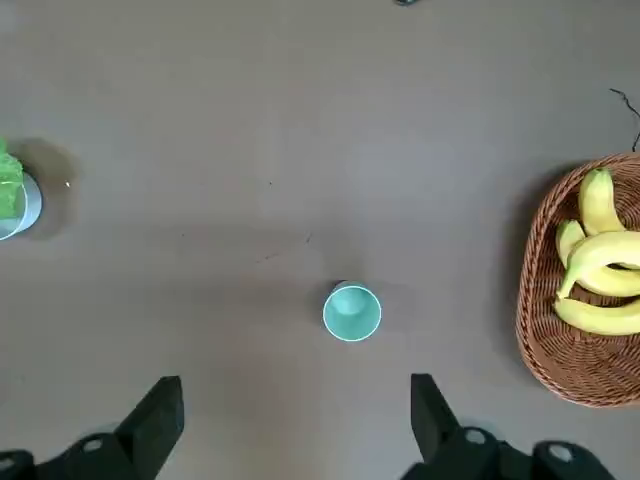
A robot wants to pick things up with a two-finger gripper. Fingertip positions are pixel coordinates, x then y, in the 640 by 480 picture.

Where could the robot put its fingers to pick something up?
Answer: [[318, 304], [369, 338]]

